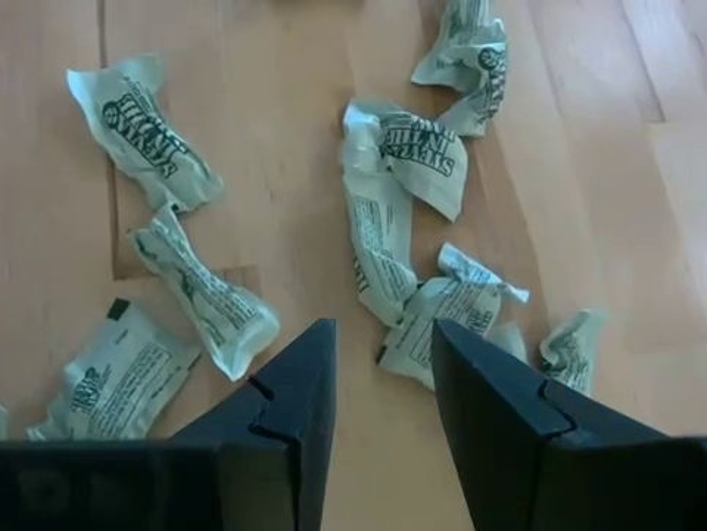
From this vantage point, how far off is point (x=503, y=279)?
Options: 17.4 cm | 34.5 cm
17.4 cm
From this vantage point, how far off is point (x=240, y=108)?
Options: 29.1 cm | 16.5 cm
16.5 cm
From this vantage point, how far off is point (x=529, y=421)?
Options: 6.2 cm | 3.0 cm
6.2 cm
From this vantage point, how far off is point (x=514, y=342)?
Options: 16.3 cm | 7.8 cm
16.3 cm
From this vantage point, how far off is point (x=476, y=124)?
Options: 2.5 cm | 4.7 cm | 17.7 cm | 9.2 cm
17.7 cm
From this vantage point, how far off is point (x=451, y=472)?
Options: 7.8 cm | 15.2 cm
15.2 cm
